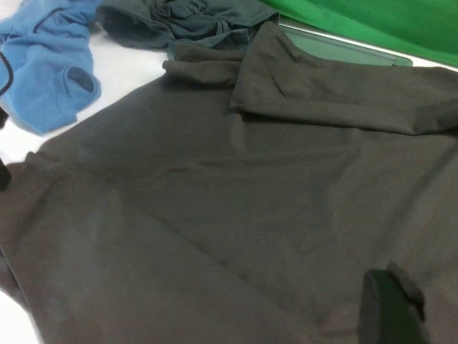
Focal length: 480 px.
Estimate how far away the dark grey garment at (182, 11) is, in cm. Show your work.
Actual size ≈ 26.0 cm
Endpoints: (97, 10), (278, 13)
Size in pixels = √((278 − 97)² + (13 − 10)²) = 181 px
Distance from the camera = focal length × actual size ÷ size in pixels = 480 × 26.0 ÷ 181 = 69.0 cm
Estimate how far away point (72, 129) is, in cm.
61.0
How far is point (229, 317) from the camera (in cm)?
42.0
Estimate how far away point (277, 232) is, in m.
0.477
